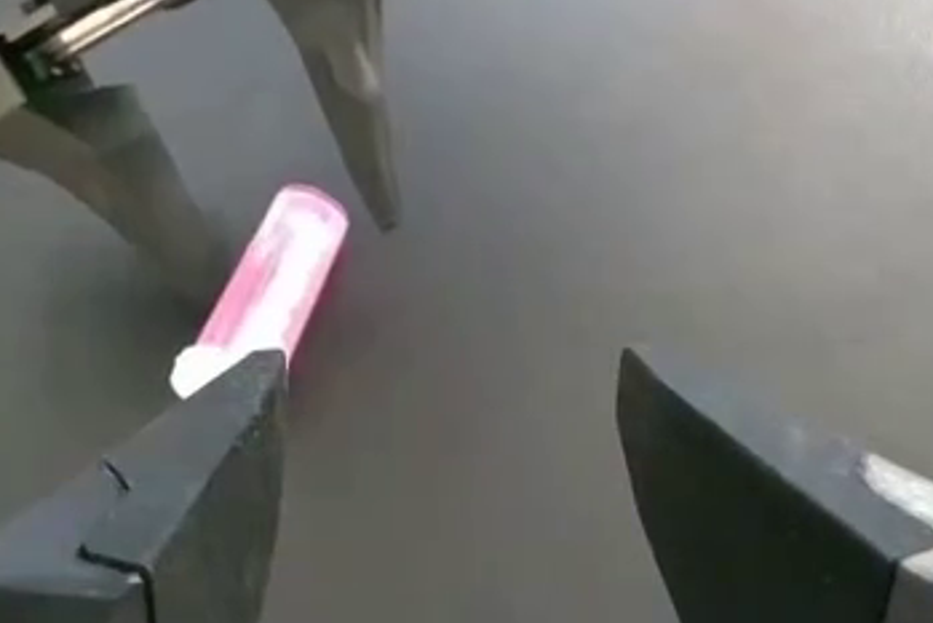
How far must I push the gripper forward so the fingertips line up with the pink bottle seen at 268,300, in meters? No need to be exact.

0.11 meters

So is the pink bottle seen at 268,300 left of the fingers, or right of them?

left

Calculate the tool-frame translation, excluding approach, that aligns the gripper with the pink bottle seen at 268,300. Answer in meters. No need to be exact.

0.04 meters left, 0.04 meters down

